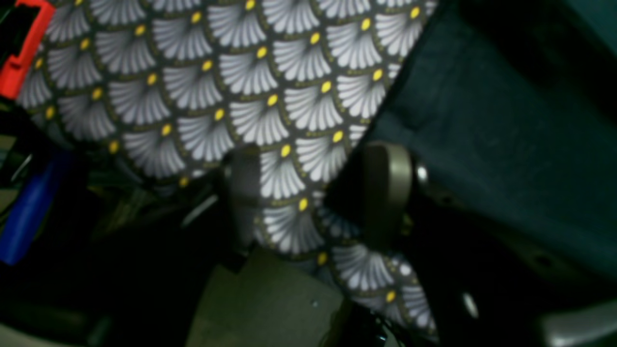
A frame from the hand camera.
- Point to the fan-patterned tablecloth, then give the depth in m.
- 193,87, 0.138 metres
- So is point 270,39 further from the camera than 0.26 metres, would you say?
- no
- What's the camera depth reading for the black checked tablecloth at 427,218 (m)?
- This photo doesn't show any black checked tablecloth.
